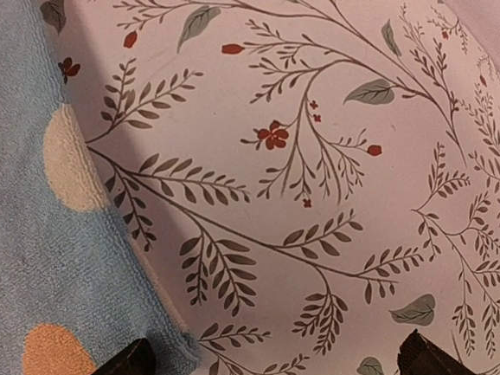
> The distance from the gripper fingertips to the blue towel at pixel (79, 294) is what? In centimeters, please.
Approximately 7.5 cm.
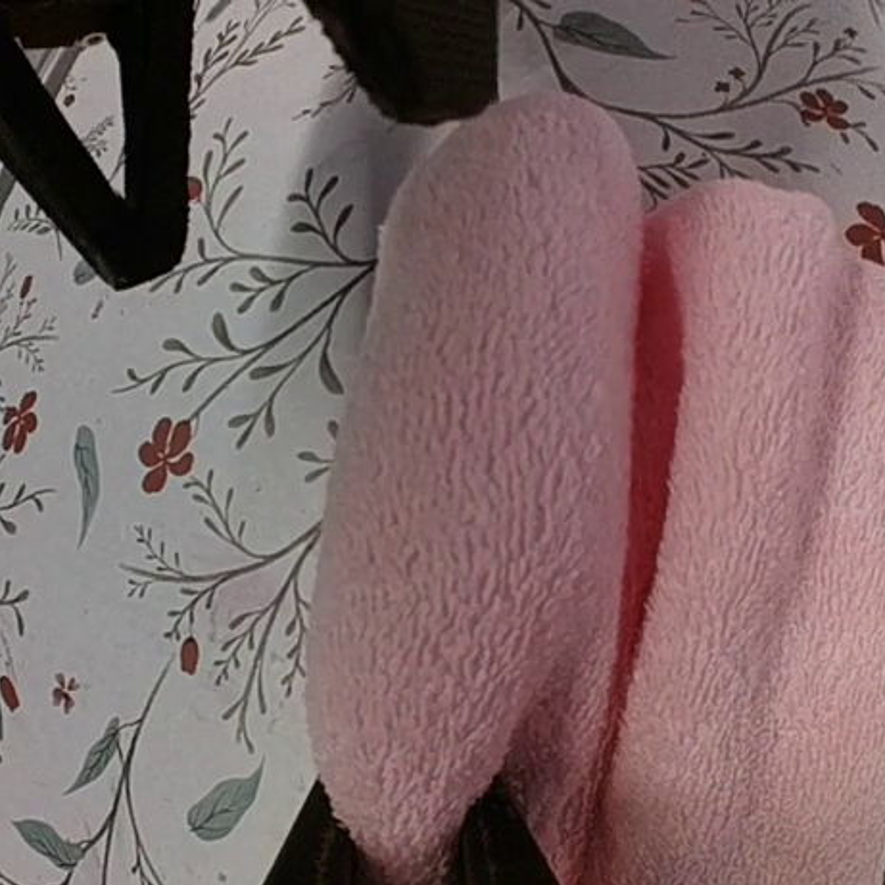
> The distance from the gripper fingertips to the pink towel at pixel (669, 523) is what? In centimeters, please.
Approximately 5.7 cm.
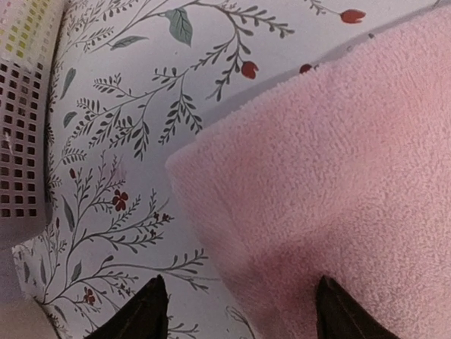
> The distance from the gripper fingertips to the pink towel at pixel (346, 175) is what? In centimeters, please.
Approximately 6.1 cm.
